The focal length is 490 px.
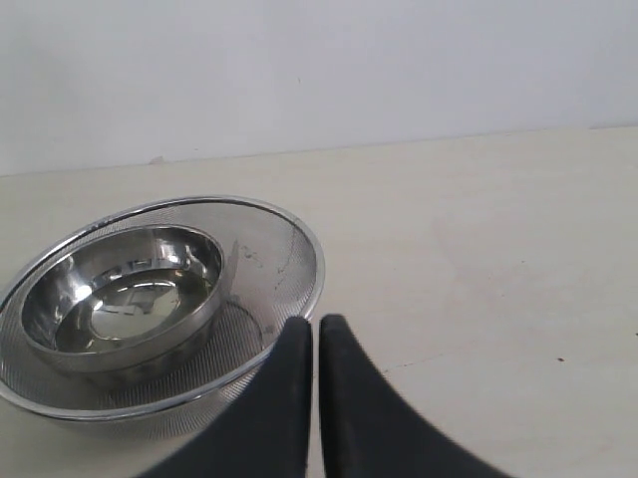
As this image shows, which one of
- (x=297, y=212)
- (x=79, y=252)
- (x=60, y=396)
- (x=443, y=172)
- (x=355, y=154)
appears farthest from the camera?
(x=355, y=154)

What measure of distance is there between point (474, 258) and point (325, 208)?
174 mm

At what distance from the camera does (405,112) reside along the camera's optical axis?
67.8 cm

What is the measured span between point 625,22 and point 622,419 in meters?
0.535

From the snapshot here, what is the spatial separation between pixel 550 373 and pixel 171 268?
0.289 metres

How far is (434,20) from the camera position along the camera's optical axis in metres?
0.614

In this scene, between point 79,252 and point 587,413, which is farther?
point 79,252

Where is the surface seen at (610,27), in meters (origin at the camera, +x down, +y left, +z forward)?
(-0.243, -0.373, 0.631)

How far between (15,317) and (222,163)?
0.383 meters

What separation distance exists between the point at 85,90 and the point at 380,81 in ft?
1.259

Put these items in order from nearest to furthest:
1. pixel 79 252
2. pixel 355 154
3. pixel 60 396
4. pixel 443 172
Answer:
pixel 60 396, pixel 79 252, pixel 443 172, pixel 355 154

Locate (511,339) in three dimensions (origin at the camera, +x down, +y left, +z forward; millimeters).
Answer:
(90, -144, 367)

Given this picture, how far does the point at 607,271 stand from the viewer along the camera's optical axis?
0.425 m

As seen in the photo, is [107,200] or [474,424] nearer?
[474,424]

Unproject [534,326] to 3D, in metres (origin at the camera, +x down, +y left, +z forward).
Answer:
(0.083, -0.165, 0.376)

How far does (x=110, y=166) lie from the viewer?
2.291 feet

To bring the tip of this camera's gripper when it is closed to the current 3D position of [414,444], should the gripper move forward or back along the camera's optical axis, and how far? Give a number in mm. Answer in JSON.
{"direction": "back", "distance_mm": 54}

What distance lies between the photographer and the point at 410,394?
1.084ft

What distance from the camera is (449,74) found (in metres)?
0.653

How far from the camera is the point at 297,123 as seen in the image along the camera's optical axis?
0.680m

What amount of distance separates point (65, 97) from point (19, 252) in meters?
0.229

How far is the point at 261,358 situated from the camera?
269 mm

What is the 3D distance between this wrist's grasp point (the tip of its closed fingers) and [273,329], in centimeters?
27.0

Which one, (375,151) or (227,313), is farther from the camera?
(375,151)

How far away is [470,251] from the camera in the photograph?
465mm

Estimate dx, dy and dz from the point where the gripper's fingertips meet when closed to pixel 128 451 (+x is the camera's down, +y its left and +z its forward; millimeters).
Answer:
(115, 118, 190)

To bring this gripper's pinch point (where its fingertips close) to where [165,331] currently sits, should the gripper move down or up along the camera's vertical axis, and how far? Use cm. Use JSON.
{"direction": "down", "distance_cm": 3.9}
